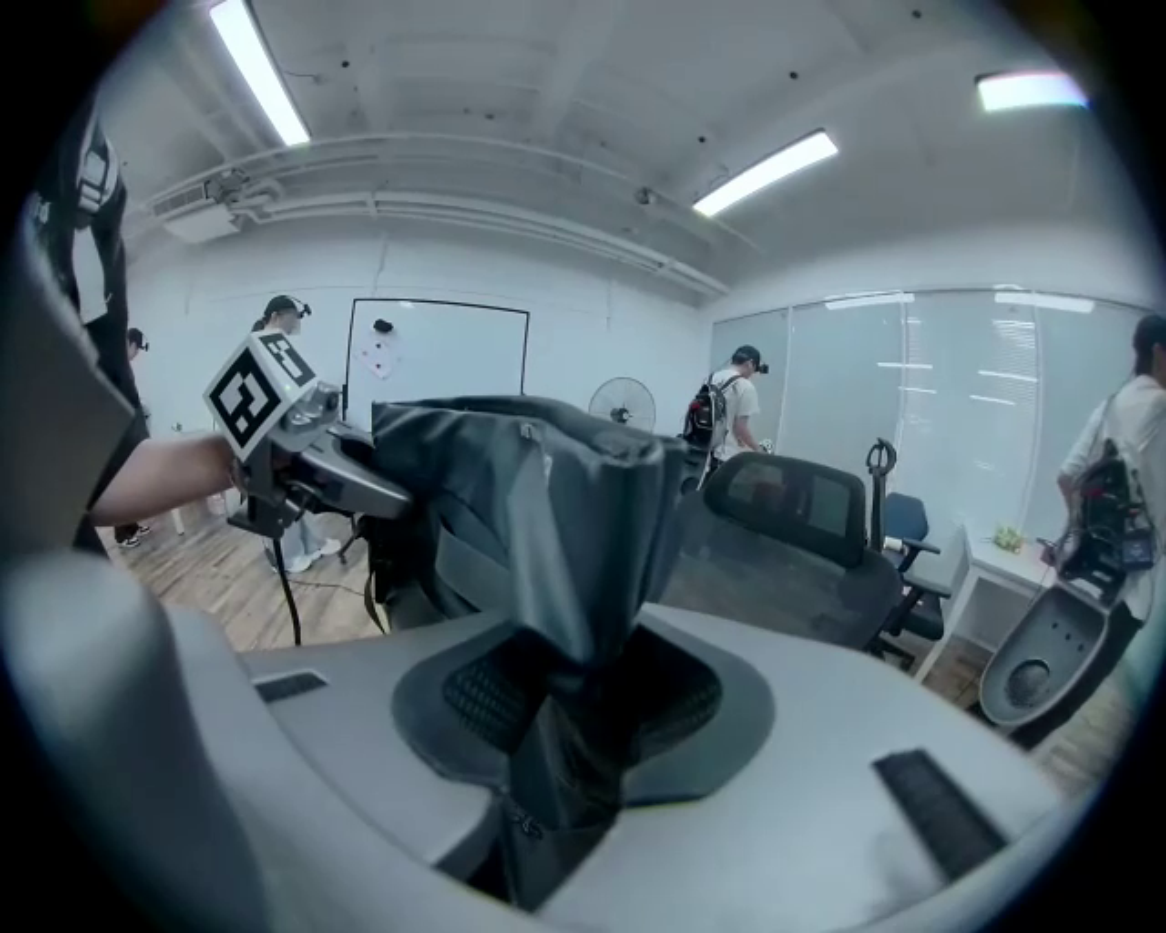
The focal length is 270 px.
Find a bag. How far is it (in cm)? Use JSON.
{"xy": [705, 423], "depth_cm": 182.4}
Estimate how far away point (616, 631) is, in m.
0.079
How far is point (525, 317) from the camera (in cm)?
184.6
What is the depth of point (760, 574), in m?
0.497
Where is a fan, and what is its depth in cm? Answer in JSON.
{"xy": [622, 399], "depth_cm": 296.0}
